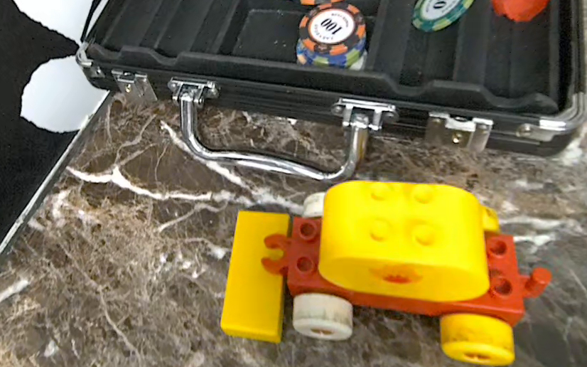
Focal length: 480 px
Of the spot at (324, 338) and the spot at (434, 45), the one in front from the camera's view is the spot at (324, 338).
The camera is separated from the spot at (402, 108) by 25.7 cm.
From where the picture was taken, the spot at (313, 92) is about 26.5 cm away.
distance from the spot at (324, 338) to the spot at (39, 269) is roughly 17.1 cm
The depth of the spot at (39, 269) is 27.4 cm.
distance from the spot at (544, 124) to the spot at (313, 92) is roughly 10.7 cm
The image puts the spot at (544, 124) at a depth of 24.3 cm.
